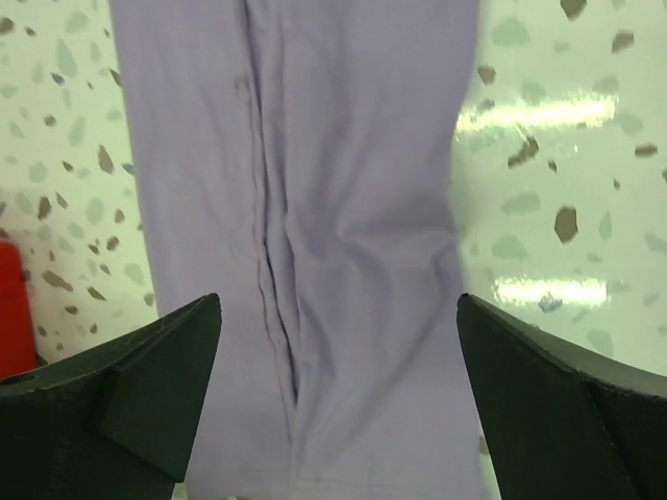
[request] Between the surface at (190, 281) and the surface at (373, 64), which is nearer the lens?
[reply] the surface at (373, 64)
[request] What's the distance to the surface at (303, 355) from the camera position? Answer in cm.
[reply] about 28.6 cm
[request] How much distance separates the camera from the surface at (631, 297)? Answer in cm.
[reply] about 23.0 cm
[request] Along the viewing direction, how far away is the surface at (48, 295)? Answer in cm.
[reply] about 33.9 cm
